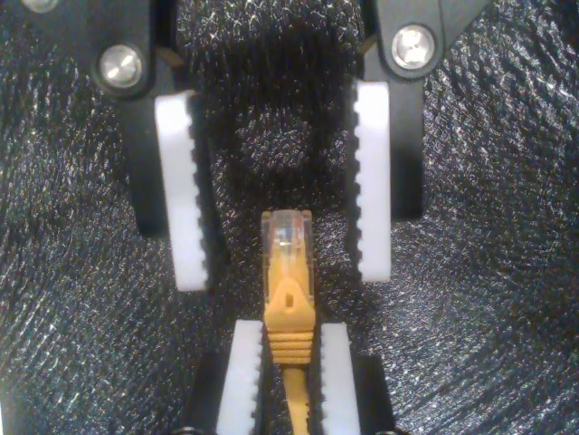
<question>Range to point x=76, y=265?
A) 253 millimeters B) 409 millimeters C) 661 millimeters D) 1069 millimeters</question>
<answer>B</answer>
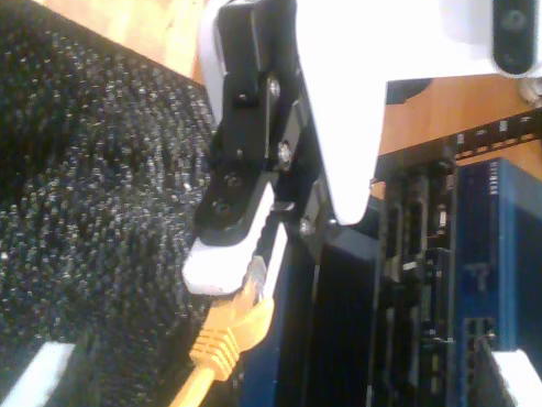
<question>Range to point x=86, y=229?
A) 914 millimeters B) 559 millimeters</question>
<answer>B</answer>
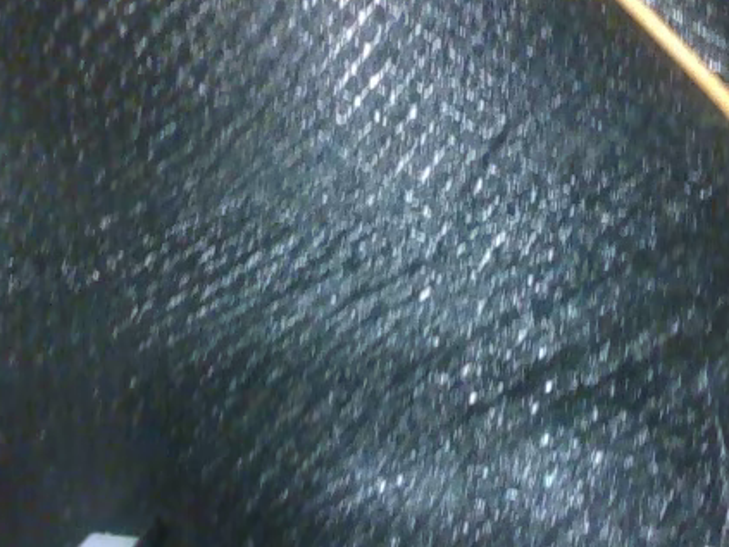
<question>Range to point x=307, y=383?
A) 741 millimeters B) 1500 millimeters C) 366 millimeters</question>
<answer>C</answer>
